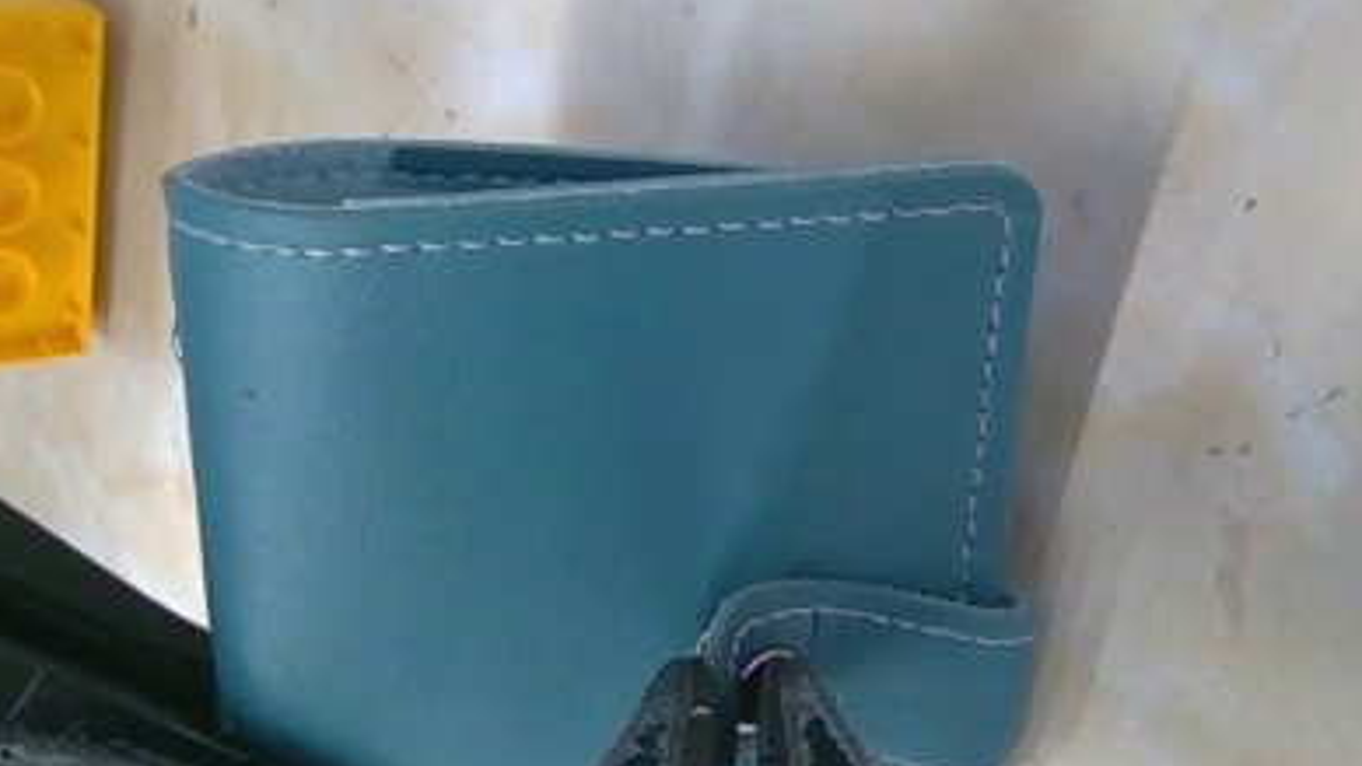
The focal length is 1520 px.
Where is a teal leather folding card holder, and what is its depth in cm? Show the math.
Location: (600, 389)
Endpoints: (196, 492), (1005, 504)
Apparent span = sqrt((1005 - 196)^2 + (504 - 492)^2) = 809 px
Physical span ≈ 7.6 cm
Distance = focal length * physical span / apparent span = 1520 * 7.6 / 809 = 14.3 cm
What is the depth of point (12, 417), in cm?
31.9
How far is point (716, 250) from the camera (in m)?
0.13
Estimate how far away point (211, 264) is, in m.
0.13
